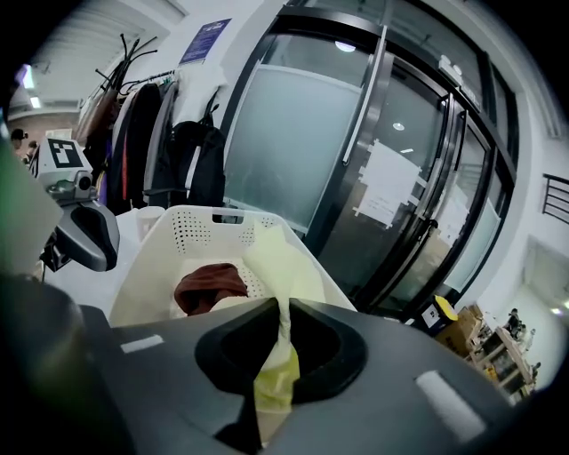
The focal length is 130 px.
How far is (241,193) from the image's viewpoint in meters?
1.077

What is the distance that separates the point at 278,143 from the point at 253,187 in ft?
1.284

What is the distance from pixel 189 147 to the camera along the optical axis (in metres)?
0.474

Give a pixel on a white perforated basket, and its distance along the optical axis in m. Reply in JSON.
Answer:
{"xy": [169, 234], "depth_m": 0.216}

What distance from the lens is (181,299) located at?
166 mm

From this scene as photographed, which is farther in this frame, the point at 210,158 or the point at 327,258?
the point at 327,258

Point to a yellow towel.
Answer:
(277, 260)

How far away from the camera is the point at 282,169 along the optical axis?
37.63 inches

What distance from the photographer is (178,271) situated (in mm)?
248

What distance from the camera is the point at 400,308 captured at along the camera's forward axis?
114.8 cm

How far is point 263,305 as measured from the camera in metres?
0.091

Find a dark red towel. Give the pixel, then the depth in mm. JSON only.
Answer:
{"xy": [209, 285], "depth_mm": 199}

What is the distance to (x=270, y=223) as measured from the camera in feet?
1.098

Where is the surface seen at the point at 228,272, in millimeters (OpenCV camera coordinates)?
(-118, 85, 258)

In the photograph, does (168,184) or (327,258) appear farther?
(327,258)

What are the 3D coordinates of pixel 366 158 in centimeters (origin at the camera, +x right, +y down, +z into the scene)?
(56.2, -50.8, 77.9)

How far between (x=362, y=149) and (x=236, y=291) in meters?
1.058

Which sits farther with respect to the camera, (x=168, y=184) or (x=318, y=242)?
(x=318, y=242)

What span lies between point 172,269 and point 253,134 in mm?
1060

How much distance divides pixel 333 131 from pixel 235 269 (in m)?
1.051
